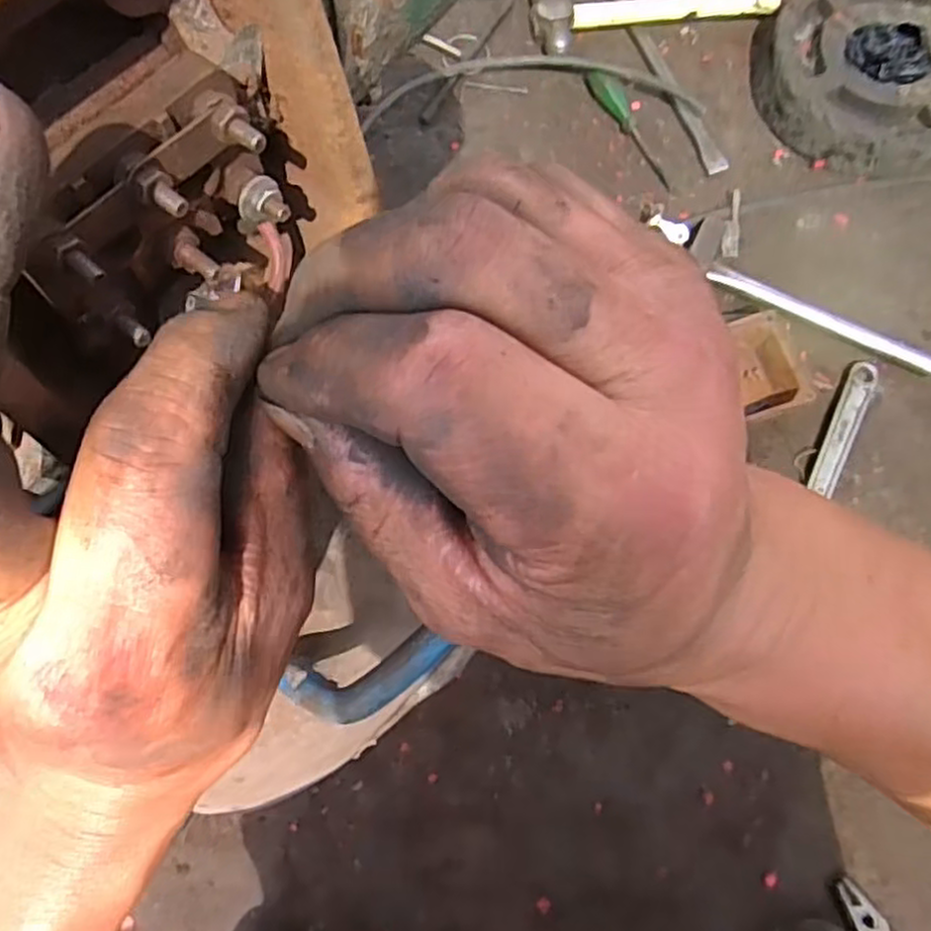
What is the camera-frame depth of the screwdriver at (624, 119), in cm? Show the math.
Edges: (583, 77), (671, 186)
Physical size across the line of sight ≈ 16.1 cm
Size in pixels = √((671 - 583)² + (186 - 77)²) = 140 px
Focal length ≈ 730 px
Distance from the camera = focal length × physical size / size in pixels = 730 × 16.1 / 140 = 84.0 cm
